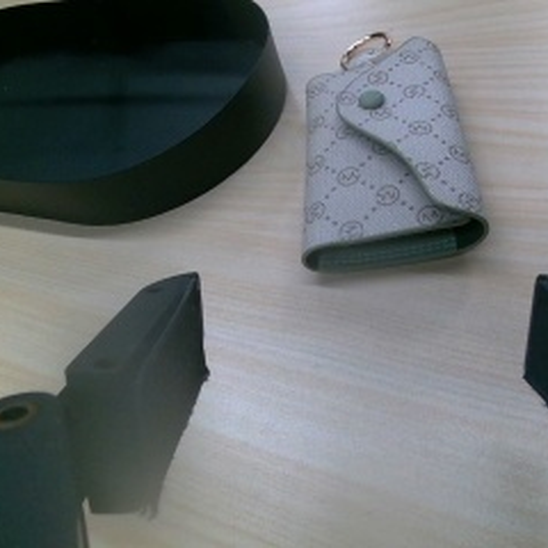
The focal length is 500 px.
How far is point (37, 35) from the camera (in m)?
0.355
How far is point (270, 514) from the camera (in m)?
0.144
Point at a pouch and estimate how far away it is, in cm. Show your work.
Location: (387, 156)
Edges: (307, 151), (469, 151)
Apparent size = 469 - 307 = 162 px
Physical size ≈ 6.3 cm
Depth = focal length × physical size / apparent size = 500 × 6.3 / 162 = 19.4 cm
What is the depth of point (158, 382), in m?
0.077
